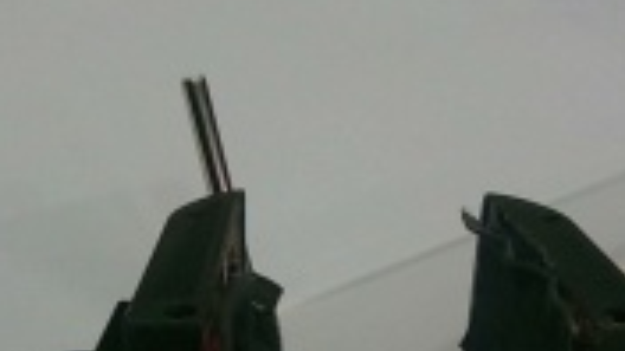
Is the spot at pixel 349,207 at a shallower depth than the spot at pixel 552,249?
No.
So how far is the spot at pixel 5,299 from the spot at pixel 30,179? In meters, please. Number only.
0.045
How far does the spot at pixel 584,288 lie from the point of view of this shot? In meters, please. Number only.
0.081
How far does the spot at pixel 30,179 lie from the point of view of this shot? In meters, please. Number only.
0.221
